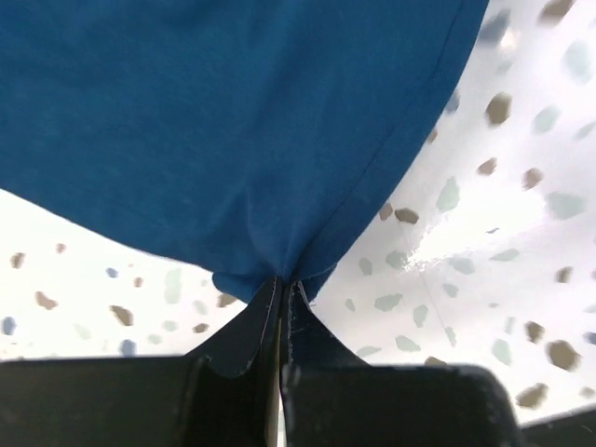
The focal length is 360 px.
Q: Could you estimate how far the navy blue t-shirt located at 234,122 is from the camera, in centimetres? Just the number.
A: 22
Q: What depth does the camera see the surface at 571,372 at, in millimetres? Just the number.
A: 207
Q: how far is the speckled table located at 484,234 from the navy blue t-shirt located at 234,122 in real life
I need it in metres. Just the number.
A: 0.16
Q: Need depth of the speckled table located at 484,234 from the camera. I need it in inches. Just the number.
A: 8
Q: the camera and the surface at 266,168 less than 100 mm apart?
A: No.
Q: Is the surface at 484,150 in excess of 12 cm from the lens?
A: Yes.
